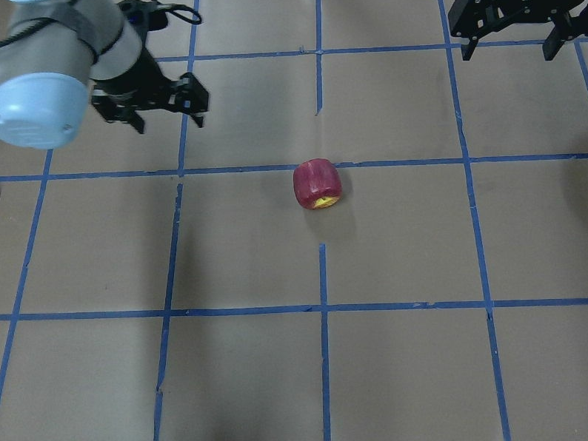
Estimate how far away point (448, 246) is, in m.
0.816
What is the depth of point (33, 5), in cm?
47.6
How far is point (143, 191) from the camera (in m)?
0.881
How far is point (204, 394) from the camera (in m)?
0.745
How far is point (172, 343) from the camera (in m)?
0.774
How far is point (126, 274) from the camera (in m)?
0.828
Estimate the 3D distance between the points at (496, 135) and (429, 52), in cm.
20.2
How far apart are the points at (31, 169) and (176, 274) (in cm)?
33.7
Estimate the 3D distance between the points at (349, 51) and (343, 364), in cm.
55.9
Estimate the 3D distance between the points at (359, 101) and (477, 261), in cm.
34.3
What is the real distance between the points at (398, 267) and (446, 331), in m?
0.116
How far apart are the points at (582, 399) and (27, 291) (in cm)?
84.5
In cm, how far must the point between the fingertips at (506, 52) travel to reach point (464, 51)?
5.2
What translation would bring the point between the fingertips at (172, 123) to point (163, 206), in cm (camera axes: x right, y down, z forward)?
-4.3, 12.8, 10.5
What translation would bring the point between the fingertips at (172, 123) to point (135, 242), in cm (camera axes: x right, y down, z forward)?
-8.2, 18.6, 8.2
